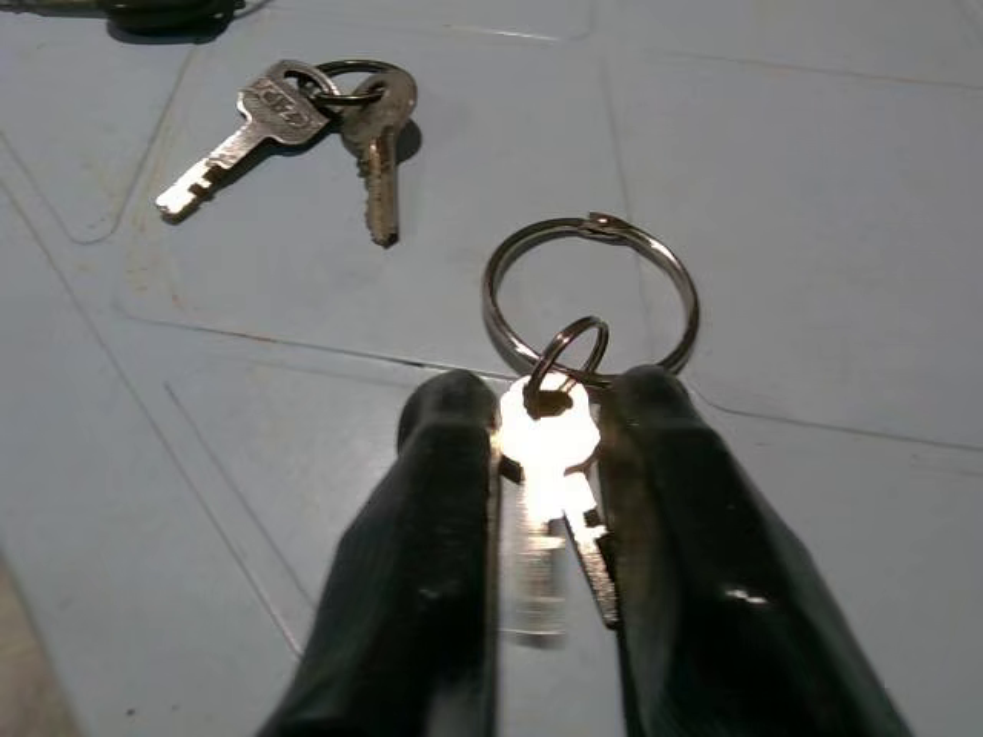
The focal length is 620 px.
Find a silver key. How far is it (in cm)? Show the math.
Location: (278, 111)
Opposite edges: (157, 206), (326, 76)
Apparent span = sqrt((326 - 157)^2 + (206 - 76)^2) = 213 px
True span: about 5.2 cm
Distance = focal length * true span / apparent span = 620 * 5.2 / 213 = 15.1 cm
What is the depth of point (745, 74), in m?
0.174
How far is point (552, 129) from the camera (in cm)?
15.7
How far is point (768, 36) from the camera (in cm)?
18.4
